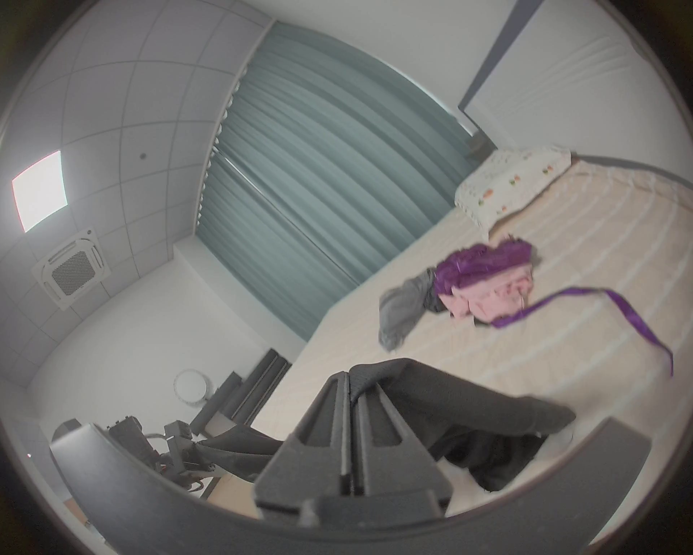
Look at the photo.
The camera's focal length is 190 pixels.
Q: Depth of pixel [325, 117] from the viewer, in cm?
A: 130.0cm
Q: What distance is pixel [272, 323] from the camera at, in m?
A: 2.865m
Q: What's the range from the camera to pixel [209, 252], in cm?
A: 275.9cm
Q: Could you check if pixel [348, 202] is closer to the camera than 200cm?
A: yes
